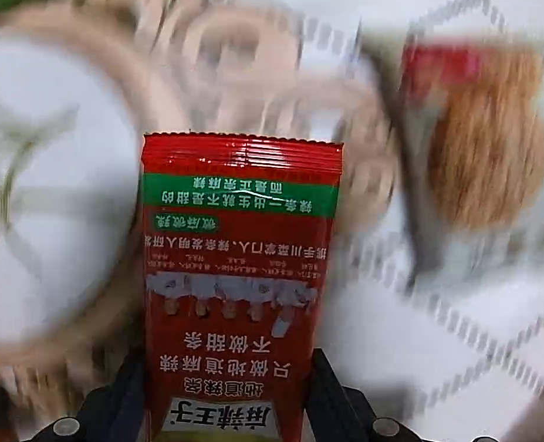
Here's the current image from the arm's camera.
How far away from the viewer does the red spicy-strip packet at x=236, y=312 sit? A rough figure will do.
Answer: 4 inches
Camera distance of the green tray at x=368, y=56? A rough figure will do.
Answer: green tray not visible
